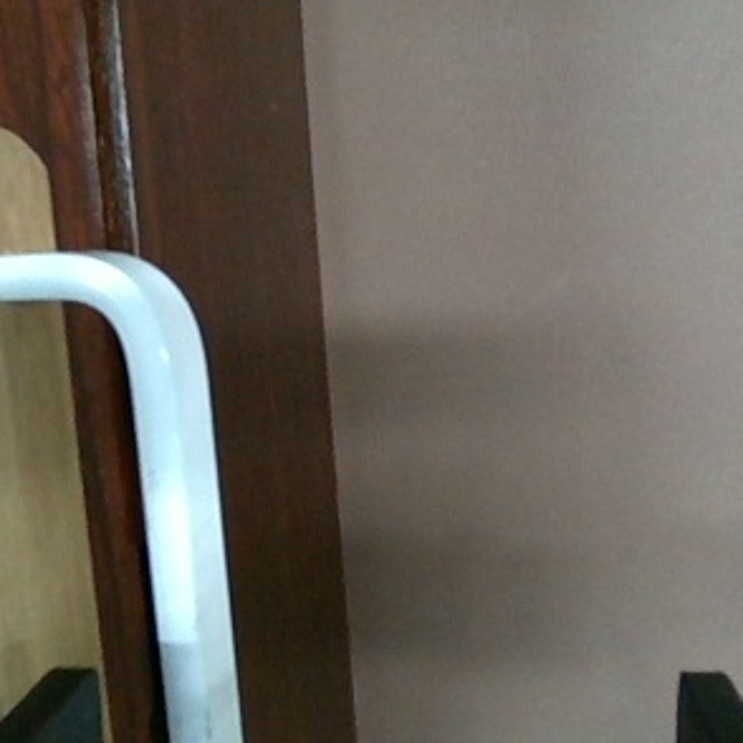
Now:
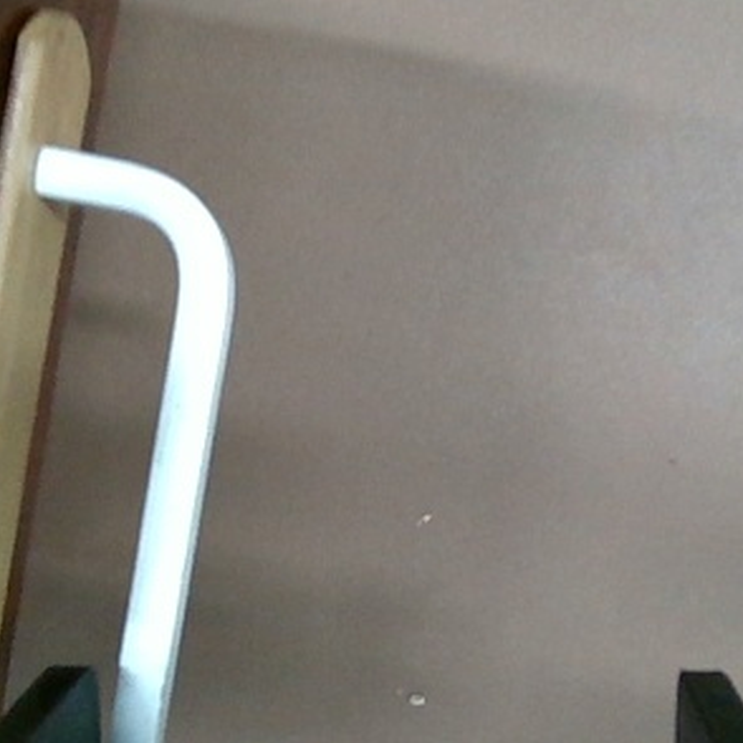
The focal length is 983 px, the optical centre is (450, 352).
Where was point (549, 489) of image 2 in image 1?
out of view
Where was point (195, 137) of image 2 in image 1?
[680, 103]
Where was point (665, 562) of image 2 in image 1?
out of view
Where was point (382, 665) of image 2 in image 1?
out of view
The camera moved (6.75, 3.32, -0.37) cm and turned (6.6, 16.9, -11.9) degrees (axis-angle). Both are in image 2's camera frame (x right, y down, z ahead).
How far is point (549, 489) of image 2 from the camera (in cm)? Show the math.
Match in image 1: out of view, so can't triangulate
Depth by eye: about 29.7 cm
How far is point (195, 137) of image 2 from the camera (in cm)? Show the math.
Match in image 1: (680, 103)
Lens distortion: small
With the camera's turn undone = (680, 103) rotated by (-6.6, -16.9, 11.9) degrees = (418, 247)
Shift in x = 418 - 195 = 223 px
Pixels from centre = 418 - 450 = -32 px
Depth = (focal length * move right - pixels from centre * move ahead) / shift = (983 * 6.75 - (-32) * (-0.37)) / 223 = (6635.25 - 11.84) / 223 = 6623.41 / 223 = 29.7 cm
